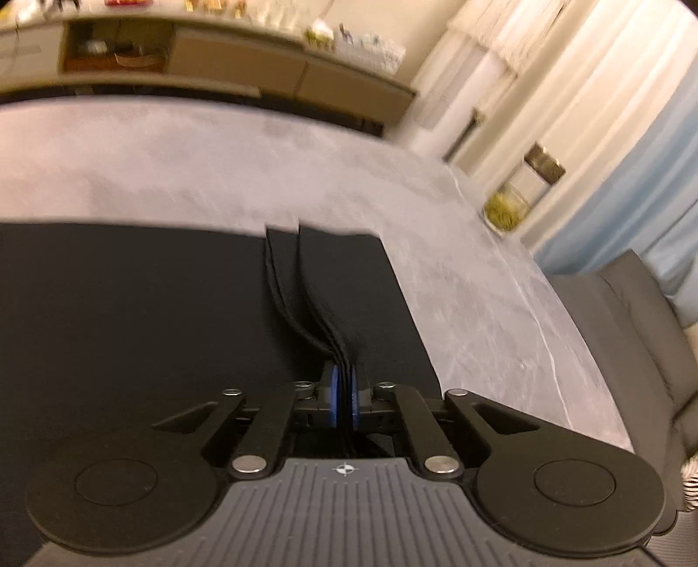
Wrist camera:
Depth reading at the spot at [282, 237]? [cm]
22.4
What's the distance to the spot at [605, 161] from the camera position? [cm]
111.5
Estimate the true distance between the spot at [488, 153] and the spot at [282, 237]. [cm]
186.6
How far is the spot at [532, 111] to the spot at [605, 161]? [cm]
50.6
Say the depth of the spot at [532, 111]. [cm]
138.2
From where the camera sits, does the spot at [564, 132] lie nearer than the spot at [488, 153]?
Yep.
For this image, determine the depth of the spot at [280, 38]. [cm]
105.4
The spot at [617, 240]: more than 300 cm from the lens or not?
Nope.
